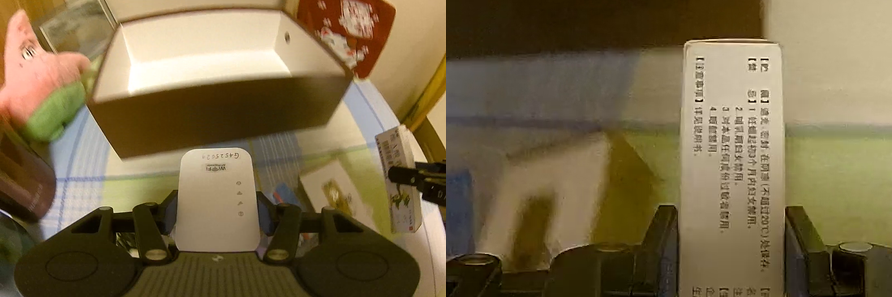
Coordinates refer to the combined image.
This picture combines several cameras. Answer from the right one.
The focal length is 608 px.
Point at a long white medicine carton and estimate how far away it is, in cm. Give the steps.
Position in the image: (730, 164)
Endpoints: (679, 214), (784, 214)
Apparent size = 784 − 679 = 105 px
Actual size ≈ 2.3 cm
Depth = focal length × actual size / apparent size = 608 × 2.3 / 105 = 13.3 cm
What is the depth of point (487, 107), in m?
0.32
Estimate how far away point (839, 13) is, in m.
0.33
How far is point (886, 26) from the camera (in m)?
0.32
